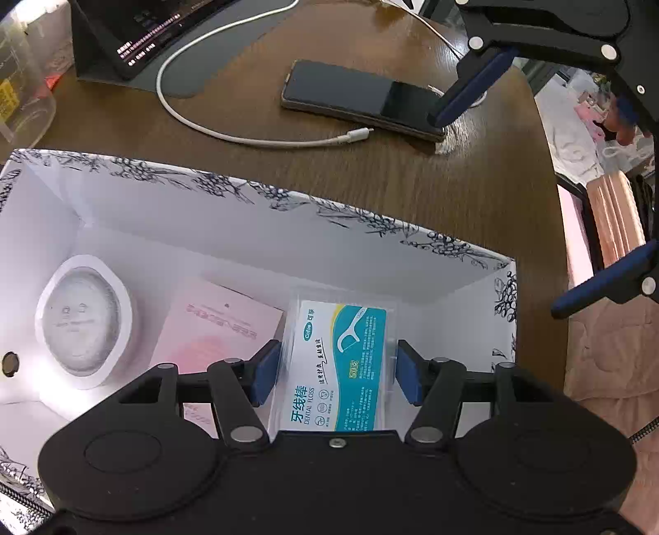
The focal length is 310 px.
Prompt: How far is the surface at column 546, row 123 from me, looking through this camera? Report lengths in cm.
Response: 144.1 centimeters

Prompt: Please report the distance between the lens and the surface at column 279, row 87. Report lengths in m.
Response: 0.251 meters

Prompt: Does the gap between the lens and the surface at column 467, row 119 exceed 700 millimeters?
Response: no

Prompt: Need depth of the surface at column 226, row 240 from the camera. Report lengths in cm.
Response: 16.2 centimeters

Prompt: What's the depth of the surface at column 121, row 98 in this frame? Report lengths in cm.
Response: 21.6 centimeters

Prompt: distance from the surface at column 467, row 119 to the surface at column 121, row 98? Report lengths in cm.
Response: 37.5 centimeters

